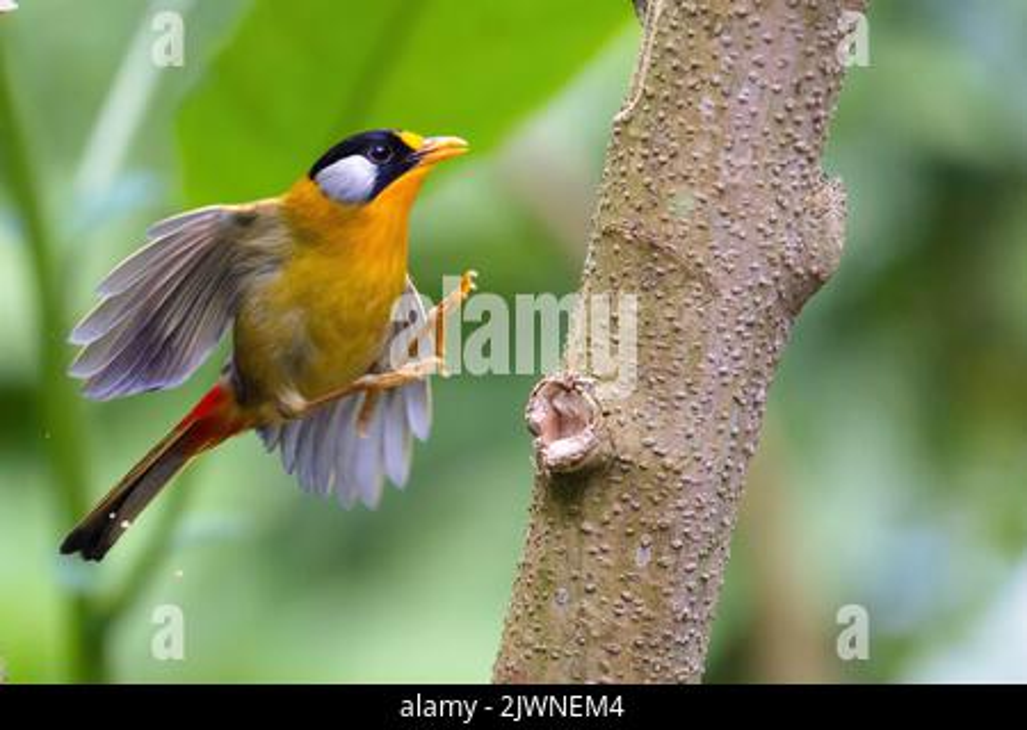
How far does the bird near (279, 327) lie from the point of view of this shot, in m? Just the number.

0.719

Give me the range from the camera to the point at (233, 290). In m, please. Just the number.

0.726

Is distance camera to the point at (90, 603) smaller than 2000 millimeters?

Yes.

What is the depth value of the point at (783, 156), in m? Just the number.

0.642

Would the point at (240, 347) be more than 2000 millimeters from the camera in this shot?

No.

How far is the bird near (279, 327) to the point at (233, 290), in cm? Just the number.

1.9

